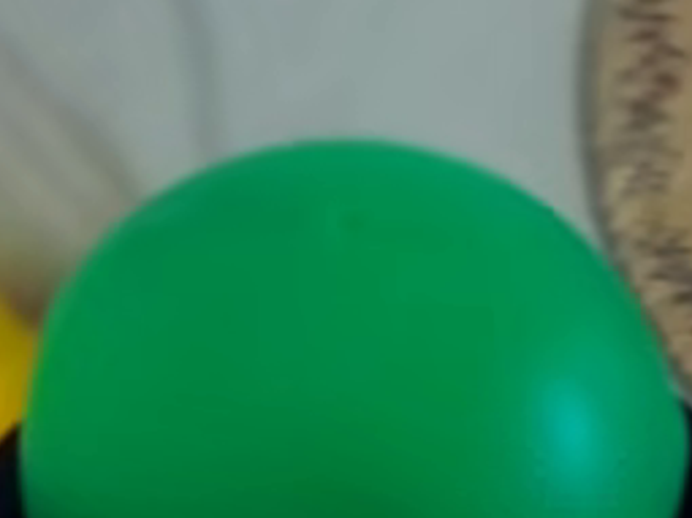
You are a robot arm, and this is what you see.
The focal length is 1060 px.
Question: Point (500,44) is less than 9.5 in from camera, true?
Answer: No

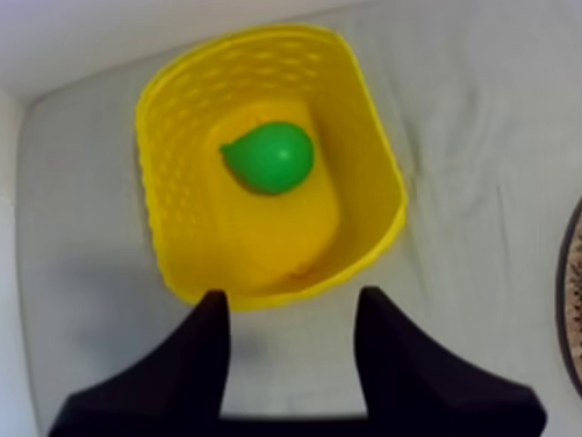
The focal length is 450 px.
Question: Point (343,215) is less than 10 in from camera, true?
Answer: No

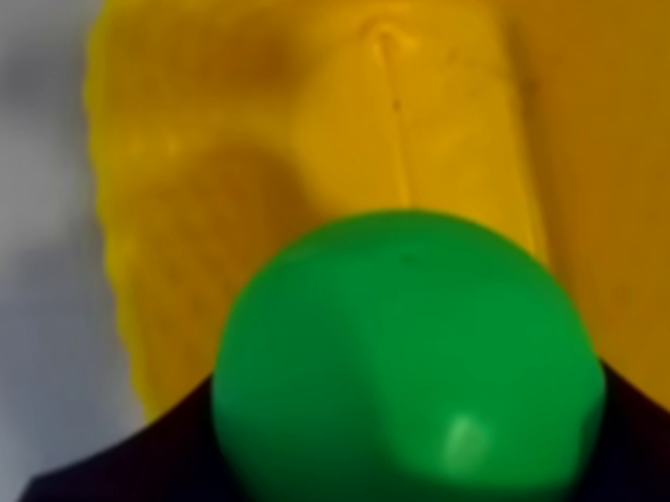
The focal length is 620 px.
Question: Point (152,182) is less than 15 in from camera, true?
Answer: Yes

